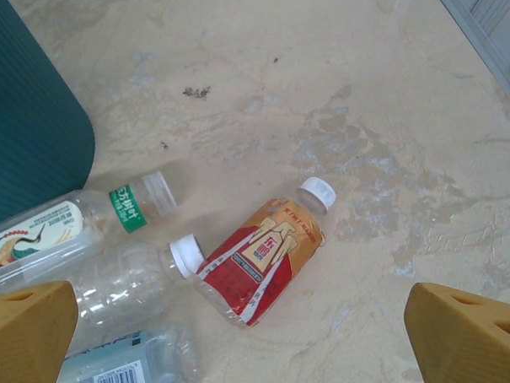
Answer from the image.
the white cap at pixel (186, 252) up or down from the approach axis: down
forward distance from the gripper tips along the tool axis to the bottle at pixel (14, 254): 5 in
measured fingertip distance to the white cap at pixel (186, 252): 7 in
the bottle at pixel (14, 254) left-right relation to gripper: left
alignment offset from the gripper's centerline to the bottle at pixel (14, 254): left: 7 in, down: 4 in
